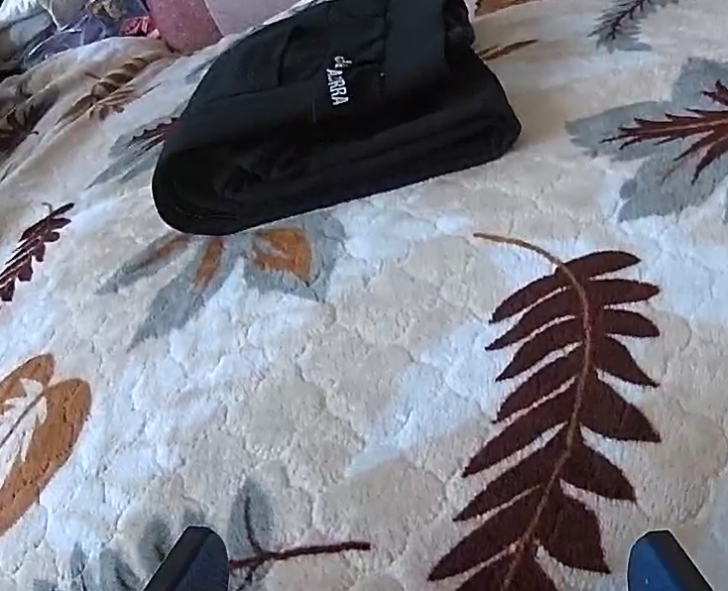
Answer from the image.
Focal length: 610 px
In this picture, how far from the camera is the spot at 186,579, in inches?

Around 4 in.

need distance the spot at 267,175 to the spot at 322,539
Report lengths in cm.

That's roughly 19 cm.

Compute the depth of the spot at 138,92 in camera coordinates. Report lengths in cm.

I'd say 61 cm.

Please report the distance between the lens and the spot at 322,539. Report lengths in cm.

It's 17 cm away.

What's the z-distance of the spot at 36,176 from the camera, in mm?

509 mm or so.

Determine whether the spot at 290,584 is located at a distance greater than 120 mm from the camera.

Yes.

